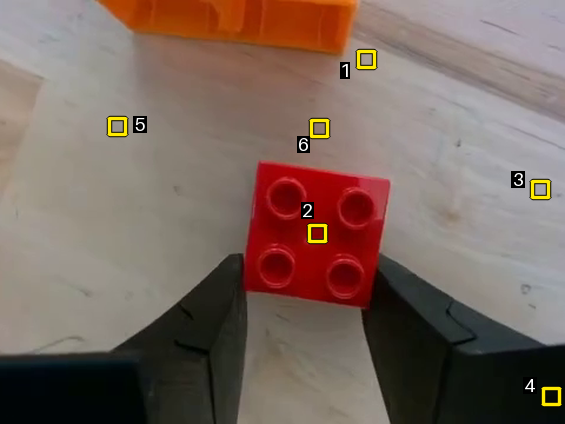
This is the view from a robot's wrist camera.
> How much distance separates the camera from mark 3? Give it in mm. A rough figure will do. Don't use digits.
ninety-five millimetres
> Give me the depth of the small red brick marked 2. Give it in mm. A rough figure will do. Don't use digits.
eighty-nine millimetres
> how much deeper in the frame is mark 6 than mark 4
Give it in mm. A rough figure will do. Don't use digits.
fifty-five millimetres
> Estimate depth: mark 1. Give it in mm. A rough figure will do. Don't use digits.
ninety-five millimetres
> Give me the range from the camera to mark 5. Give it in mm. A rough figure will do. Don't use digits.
ninety-nine millimetres
